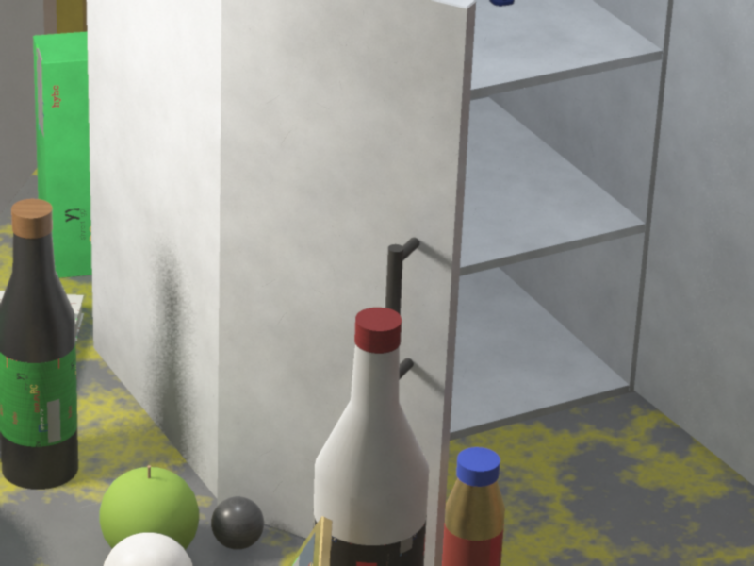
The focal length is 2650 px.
Seen from the camera, the ball @ <237, 523> lies at a depth of 6 ft.
Along the camera's viewing axis, point <559, 392> is 7 ft out.
For point <745, 17> versus point <476, 307>, closer to the camera is point <745, 17>.
Measured from the camera, the farther of point <717, 282> and the bottle @ <374, 459> is point <717, 282>.
Ranking point <466, 119> and point <621, 107> by depth, the farther comes out as point <621, 107>.
